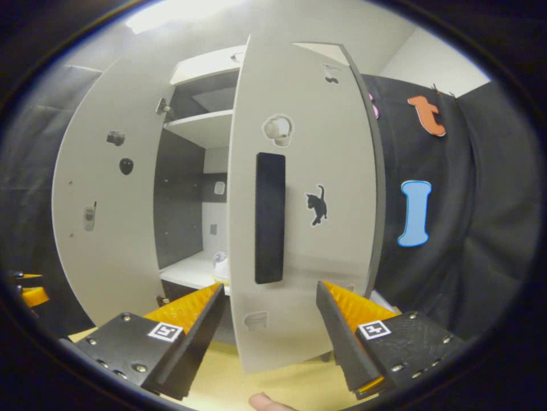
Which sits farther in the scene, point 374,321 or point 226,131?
point 226,131

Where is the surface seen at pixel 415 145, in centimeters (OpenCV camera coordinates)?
(63.0, -30.4, 58.3)

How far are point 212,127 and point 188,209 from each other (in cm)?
30.8

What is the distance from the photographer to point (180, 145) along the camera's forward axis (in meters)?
0.480

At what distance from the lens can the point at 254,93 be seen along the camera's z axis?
0.208 meters

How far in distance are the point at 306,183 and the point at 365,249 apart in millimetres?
163

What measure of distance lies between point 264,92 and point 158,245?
0.460m

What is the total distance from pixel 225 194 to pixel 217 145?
0.206m

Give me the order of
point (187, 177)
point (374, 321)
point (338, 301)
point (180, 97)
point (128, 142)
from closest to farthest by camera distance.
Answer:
point (374, 321)
point (338, 301)
point (128, 142)
point (180, 97)
point (187, 177)

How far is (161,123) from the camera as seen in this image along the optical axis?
0.358 m

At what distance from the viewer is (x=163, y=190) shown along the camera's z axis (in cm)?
42.3

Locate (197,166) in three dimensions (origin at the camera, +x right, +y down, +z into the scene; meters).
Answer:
(-0.270, -0.159, 0.595)

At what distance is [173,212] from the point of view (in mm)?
478

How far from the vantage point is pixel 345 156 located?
252mm

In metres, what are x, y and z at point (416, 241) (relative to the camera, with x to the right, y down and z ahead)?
(0.623, 0.173, 0.599)

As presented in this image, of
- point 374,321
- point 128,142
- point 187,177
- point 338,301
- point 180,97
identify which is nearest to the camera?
point 374,321

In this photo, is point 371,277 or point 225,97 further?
point 225,97

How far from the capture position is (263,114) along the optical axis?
8.35 inches

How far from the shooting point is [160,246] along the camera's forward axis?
1.349 ft

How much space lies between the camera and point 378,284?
0.652 meters

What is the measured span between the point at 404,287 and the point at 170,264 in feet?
3.208

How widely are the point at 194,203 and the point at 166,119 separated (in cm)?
33.7

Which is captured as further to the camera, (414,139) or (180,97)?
(414,139)
